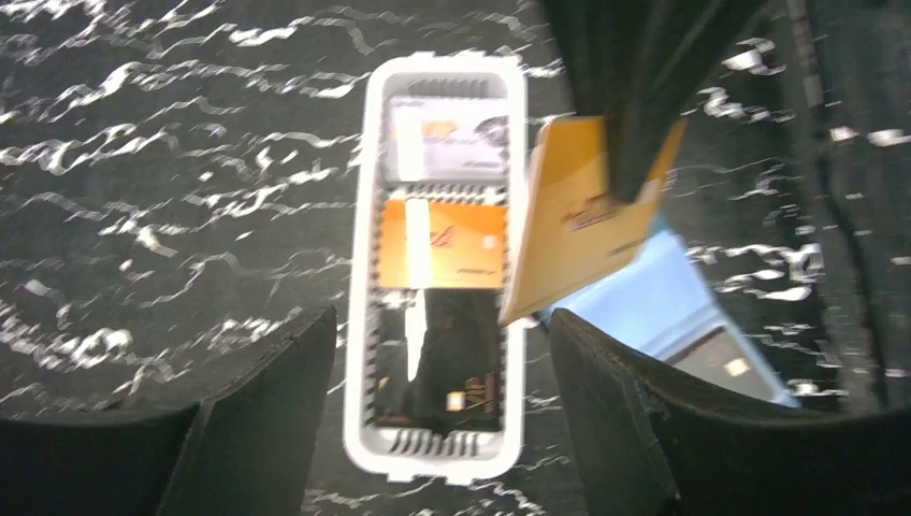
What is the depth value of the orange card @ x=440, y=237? From where the picture was taken, the orange card @ x=440, y=237 is about 31.4 centimetres away.
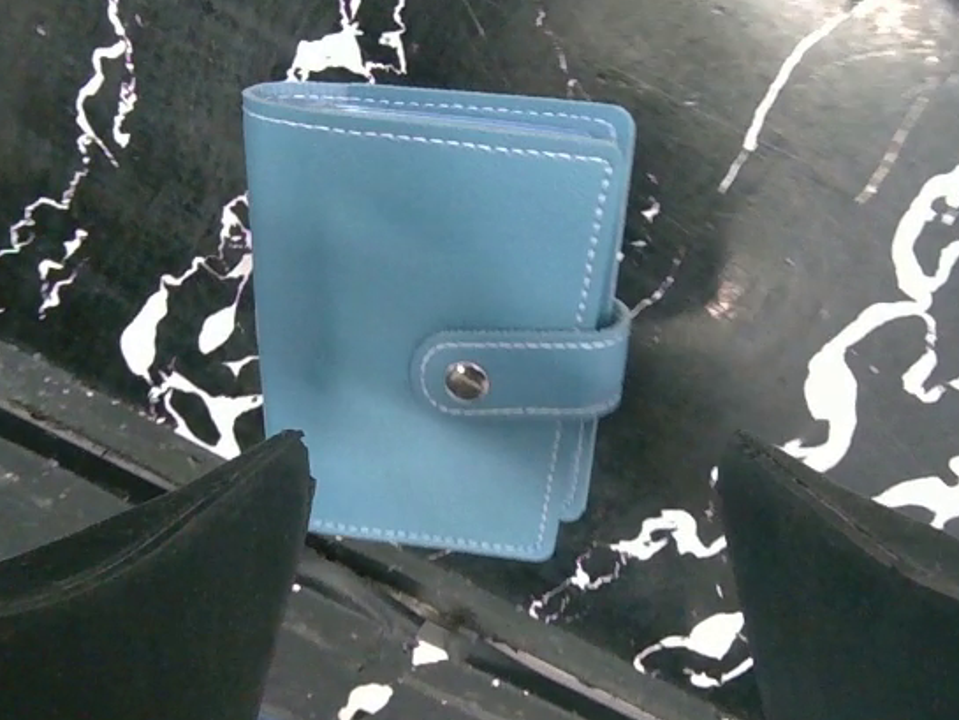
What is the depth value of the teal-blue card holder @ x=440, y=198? From where the picture was taken, the teal-blue card holder @ x=440, y=198 is about 14.8 centimetres away.
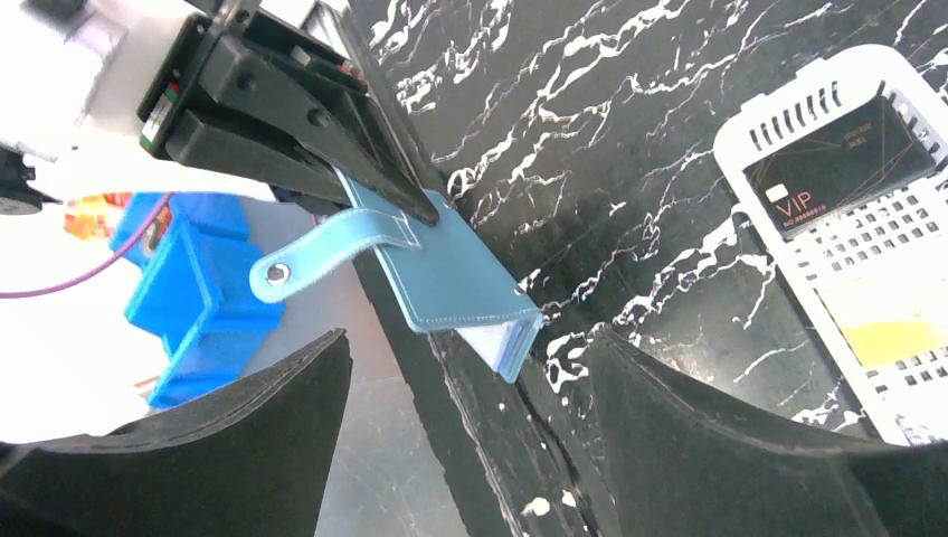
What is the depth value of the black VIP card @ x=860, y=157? From where the picture was taken, the black VIP card @ x=860, y=157 is about 30.1 centimetres away.
